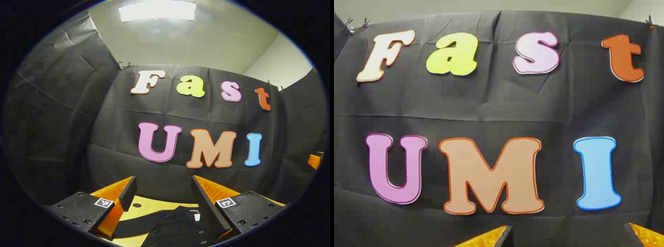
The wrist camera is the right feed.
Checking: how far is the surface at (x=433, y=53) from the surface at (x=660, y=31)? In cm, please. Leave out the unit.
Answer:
112.9
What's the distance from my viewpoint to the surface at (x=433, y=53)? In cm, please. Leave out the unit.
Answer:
95.2
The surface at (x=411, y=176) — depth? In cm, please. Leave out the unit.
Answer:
80.1
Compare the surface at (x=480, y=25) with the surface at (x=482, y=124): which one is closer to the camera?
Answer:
surface at (x=482, y=124)
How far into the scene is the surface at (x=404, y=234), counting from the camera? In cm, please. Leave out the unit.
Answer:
74.0
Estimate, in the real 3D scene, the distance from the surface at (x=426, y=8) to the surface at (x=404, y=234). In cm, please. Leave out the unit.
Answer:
224.0
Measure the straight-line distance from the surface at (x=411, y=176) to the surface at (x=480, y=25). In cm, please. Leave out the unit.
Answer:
76.8
